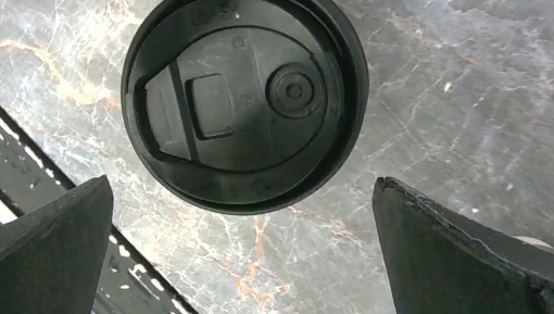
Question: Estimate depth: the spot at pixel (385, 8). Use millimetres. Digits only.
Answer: 261

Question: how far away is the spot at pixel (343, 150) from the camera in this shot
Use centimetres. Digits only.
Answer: 16.4

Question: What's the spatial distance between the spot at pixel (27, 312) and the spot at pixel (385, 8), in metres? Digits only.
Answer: 0.232

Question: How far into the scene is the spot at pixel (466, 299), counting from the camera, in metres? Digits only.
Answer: 0.090

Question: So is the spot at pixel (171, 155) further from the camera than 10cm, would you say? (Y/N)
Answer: Y

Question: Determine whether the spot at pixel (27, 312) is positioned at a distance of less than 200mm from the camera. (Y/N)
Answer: Y

